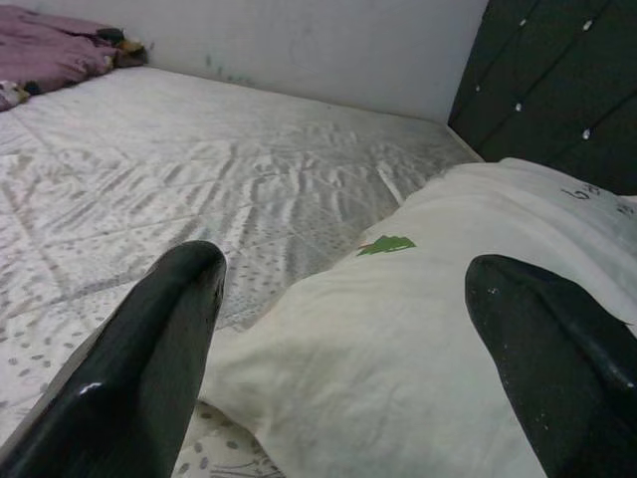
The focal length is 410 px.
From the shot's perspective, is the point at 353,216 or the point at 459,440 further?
the point at 353,216

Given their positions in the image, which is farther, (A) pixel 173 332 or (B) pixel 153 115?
(B) pixel 153 115

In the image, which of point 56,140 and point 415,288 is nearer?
point 415,288

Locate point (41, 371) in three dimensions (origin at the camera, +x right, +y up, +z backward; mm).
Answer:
(-228, -110, -331)

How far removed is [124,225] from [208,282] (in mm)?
505

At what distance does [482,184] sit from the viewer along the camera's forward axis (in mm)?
438

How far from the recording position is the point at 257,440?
1.008 feet

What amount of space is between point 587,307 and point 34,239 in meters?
0.556

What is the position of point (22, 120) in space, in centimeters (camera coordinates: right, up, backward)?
(-57.1, 22.4, -77.6)

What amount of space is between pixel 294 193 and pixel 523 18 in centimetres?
80.1

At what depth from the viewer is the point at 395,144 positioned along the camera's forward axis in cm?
111.3

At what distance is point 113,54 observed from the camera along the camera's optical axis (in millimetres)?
1223

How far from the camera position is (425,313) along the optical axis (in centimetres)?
26.7

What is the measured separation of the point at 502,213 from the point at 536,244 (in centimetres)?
5.1

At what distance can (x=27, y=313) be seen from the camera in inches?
14.94

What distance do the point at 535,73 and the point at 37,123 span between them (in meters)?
1.064

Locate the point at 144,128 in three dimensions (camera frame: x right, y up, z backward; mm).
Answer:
(-373, 231, -858)

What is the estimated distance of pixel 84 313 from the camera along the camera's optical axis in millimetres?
392

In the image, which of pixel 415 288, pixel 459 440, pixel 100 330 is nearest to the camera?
pixel 100 330

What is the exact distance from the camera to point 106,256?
47.3 centimetres

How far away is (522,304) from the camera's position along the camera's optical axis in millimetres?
80

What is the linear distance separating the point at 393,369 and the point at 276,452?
0.330 feet

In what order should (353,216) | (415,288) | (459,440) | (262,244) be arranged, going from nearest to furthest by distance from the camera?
(459,440), (415,288), (262,244), (353,216)
